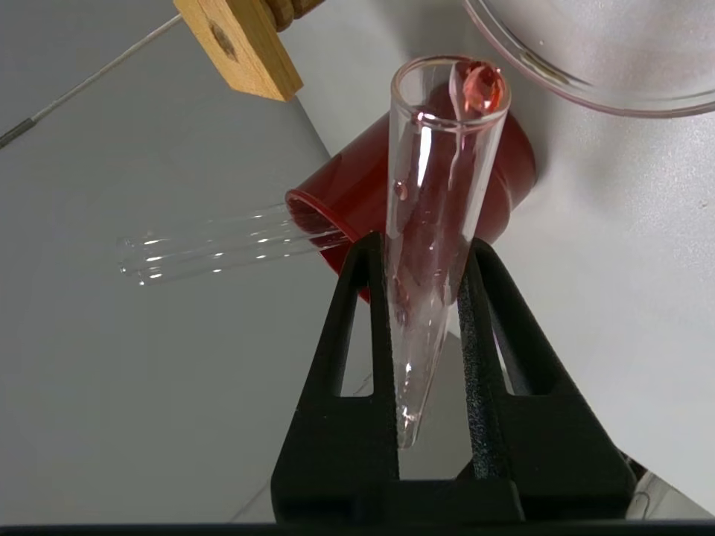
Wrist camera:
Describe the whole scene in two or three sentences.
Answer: Two black gripper fingers hold a clear tube with a pointed end over a white surface. Behind it is a dark red cup with clear tubes poking out of its open end. Part of a round clear dish is at the top right, and a wooden piece is at the top left against a grey background.
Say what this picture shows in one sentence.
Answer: A black gripper holds a clear tapered tube in front of a red cup that has other clear tubes sticking out of it.
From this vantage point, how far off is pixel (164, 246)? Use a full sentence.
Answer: The distance from the camera to pixel (164, 246) comes out to 0.380 m.
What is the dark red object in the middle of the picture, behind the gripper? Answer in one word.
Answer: Cup
